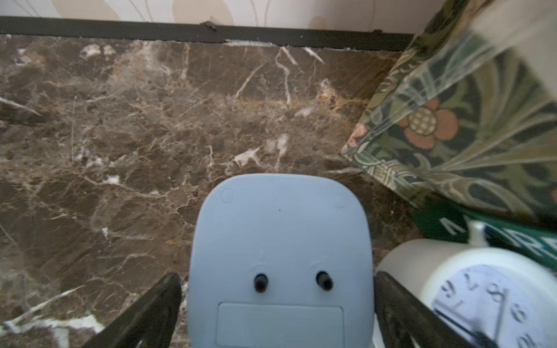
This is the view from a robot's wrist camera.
[request] If you cropped inward from the right edge of this photo, which would be cut off first, the pale grey-blue alarm clock seen at (280, 228) or the white twin-bell clock seen at (482, 294)?
[reply] the white twin-bell clock
[request] From the camera's own point of view, is the white twin-bell clock seen at (482, 294) toward its left or right?
[reply] right
